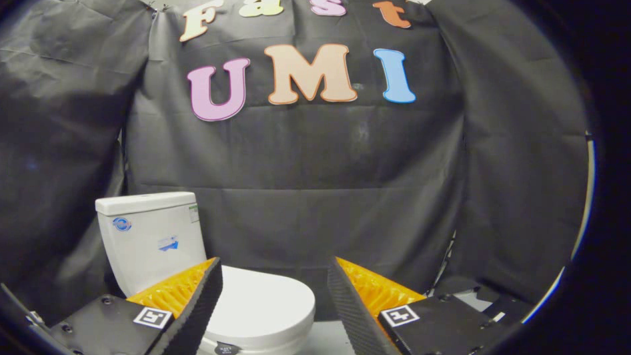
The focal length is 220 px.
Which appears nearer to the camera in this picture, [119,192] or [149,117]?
[119,192]

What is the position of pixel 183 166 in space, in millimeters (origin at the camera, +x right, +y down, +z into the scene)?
(-546, -54, 790)

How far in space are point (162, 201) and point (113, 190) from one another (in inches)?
16.89

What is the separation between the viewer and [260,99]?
30.07 inches

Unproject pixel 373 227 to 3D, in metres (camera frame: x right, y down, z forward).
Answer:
(0.240, 0.232, 0.852)

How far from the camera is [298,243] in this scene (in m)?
0.835

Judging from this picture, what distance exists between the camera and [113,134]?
0.612 metres

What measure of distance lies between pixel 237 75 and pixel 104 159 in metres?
0.684

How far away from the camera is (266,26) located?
72.3cm

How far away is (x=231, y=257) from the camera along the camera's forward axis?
32.13 inches

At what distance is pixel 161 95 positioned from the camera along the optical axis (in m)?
0.746

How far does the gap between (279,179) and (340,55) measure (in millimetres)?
624

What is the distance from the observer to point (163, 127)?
0.760 metres

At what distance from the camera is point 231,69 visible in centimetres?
74.2

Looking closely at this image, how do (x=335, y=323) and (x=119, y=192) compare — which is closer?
(x=119, y=192)

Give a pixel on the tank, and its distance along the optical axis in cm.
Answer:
(151, 239), 41.8 cm

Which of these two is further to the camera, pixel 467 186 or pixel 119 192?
pixel 467 186

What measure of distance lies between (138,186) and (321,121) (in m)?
0.855
